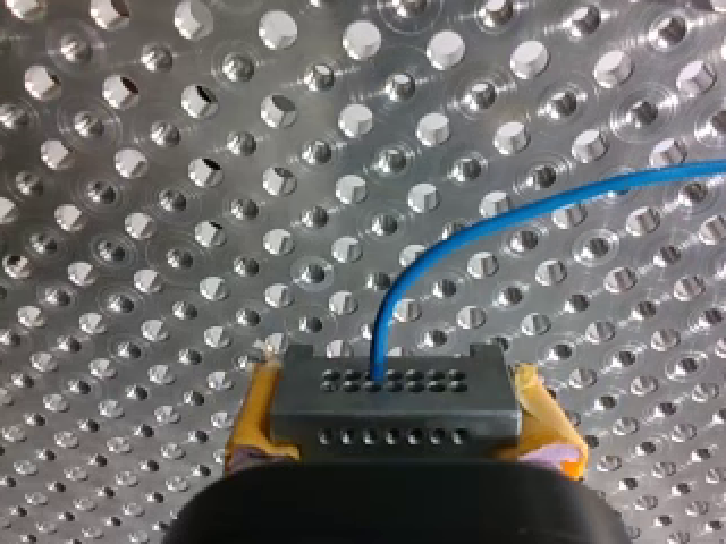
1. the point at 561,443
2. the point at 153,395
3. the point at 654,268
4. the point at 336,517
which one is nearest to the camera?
the point at 336,517

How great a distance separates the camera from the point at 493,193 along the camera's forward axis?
187mm

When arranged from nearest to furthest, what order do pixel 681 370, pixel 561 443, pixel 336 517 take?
pixel 336 517 → pixel 561 443 → pixel 681 370

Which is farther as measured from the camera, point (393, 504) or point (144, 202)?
point (144, 202)

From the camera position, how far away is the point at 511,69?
0.17m

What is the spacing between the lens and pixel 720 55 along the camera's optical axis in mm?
159

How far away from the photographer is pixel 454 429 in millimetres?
110

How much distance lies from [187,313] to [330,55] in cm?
9.8

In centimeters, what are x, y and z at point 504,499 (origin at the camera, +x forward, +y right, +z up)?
(7.3, 1.5, -2.5)

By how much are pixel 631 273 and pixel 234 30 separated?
0.13 meters

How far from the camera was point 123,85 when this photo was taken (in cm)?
17.7

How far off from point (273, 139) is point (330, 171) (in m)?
0.02

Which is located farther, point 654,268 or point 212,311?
point 212,311

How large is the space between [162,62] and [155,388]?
117mm

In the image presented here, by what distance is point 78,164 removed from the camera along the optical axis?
0.19 m

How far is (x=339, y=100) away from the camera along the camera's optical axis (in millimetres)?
174

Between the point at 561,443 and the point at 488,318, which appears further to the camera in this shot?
the point at 488,318

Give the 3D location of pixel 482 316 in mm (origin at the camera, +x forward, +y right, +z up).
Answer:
(211, 37, -14)

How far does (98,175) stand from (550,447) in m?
0.14

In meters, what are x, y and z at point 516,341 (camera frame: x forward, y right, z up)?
(0.215, 0.049, -0.022)

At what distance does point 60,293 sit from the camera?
8.67 inches

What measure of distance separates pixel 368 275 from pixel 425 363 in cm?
8.6

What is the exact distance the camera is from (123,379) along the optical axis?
0.24 metres
